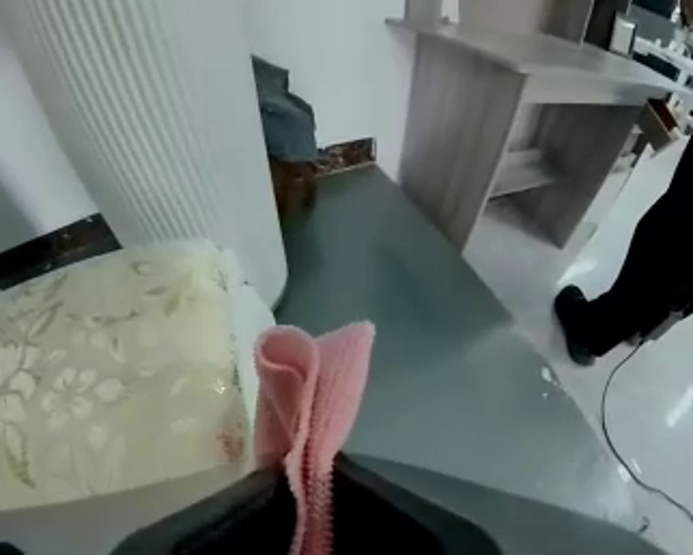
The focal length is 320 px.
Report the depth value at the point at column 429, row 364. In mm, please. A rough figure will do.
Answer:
594mm.
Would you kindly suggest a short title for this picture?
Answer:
Robot gripper at work indoors
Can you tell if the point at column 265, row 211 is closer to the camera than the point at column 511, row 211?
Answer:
Yes.
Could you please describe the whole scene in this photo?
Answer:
A dark gripper holds a folded pink cloth above a smooth grey-green surface. To the left are a pale, floral-patterned item and a white ribbed panel, while a greyish wooden desk or shelf unit stands at the upper right. A person's dark-clothed leg and shoe can be seen at the right, near a thin cable on the shiny floor.
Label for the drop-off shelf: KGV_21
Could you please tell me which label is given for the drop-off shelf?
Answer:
The drop-off shelf is labelled KGV_21.
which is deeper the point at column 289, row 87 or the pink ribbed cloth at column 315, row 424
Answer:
The point at column 289, row 87.
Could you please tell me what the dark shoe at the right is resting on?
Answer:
The shiny, pale floor
